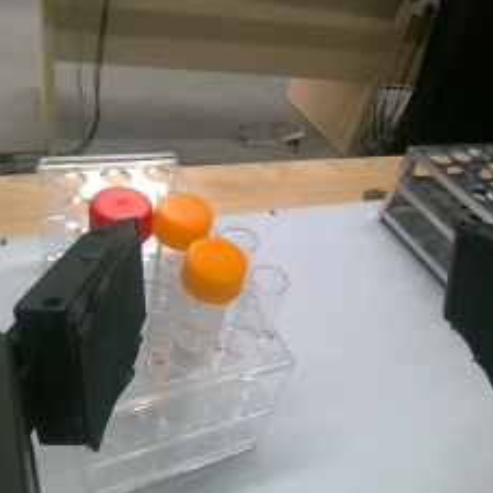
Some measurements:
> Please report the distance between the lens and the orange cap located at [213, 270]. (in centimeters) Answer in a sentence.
The orange cap located at [213, 270] is at a depth of 14.7 centimeters.
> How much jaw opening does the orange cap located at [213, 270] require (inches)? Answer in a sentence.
Side to side, the width of the orange cap located at [213, 270] is about 0.8 inches.
